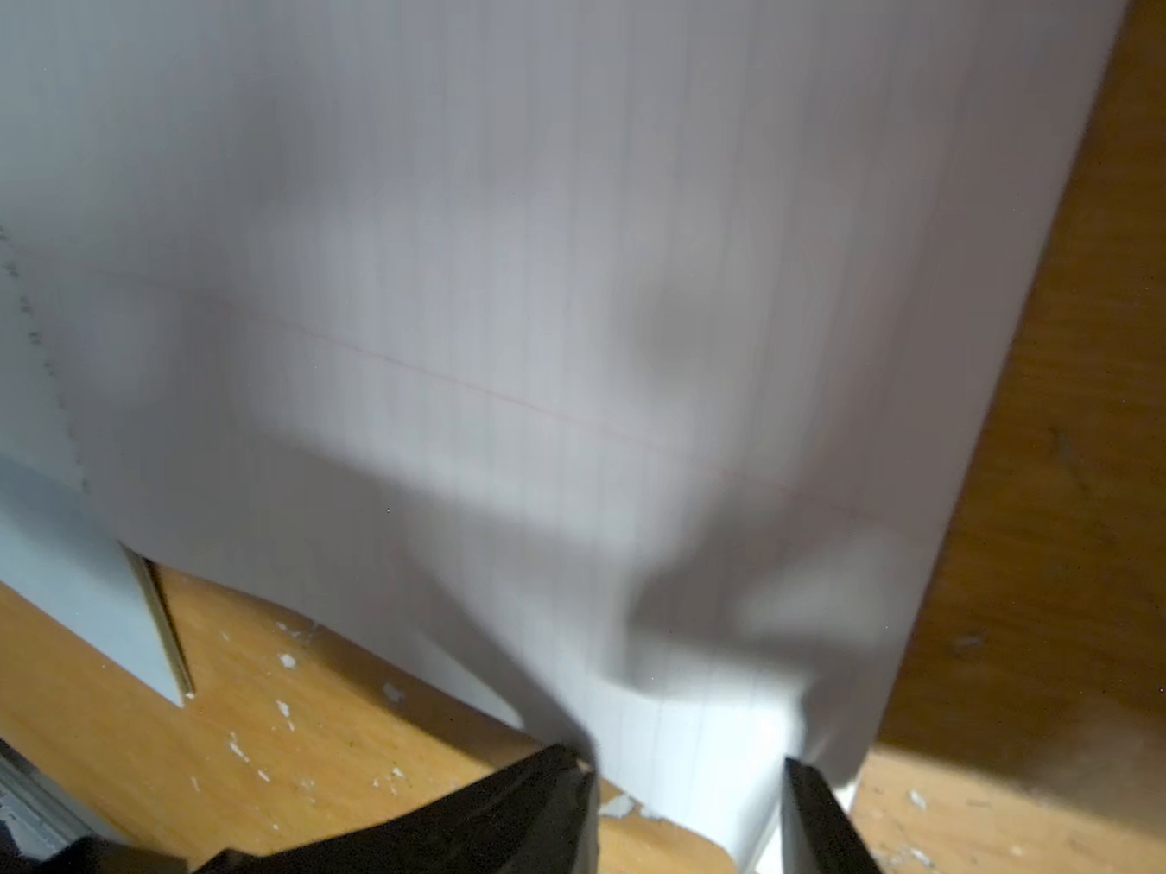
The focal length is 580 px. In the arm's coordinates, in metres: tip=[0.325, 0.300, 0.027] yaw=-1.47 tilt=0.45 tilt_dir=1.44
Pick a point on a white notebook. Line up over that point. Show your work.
White notebook: pixel (528, 272)
Going straight down, the gripper lands at: (711, 730)
Offset right in the image ≈ -0.026 m
Offset up in the image ≈ 0.076 m
Image right, in the arm's axes = (cos(yaw), sin(yaw)) = (cos(-1.47), sin(-1.47)) = (0.101, -0.995)
Image up, in the arm's axes = (-sin(yaw), cos(yaw)) = (0.995, 0.101)
Move = offset right · image right + offset up · image up = -0.026 · (0.101, -0.995) + 0.076 · (0.995, 0.101) = (0.073, 0.034) m
Goal = tip + move = (0.325, 0.300) + (0.073, 0.034) = (0.398, 0.334) m
Length of the move = √(0.073² + 0.034²) = 0.081 m
Lined up already (within 0.02 m)? 0.081 ≥ 0.02, so no
